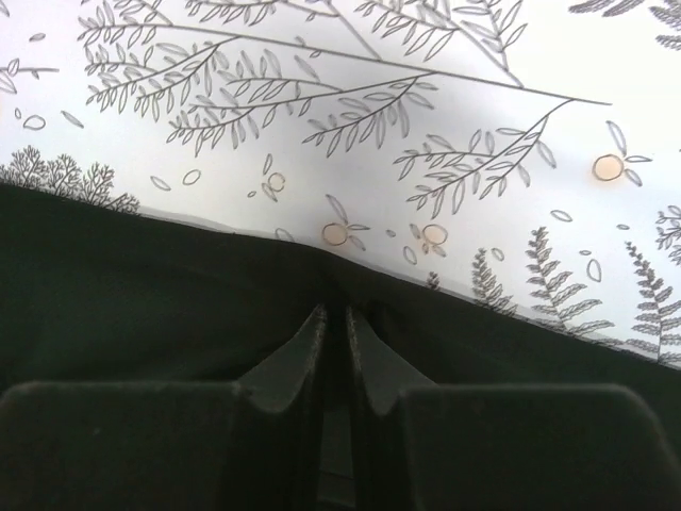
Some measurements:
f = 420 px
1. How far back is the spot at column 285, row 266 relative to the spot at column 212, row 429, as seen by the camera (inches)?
About 4.5 inches further away.
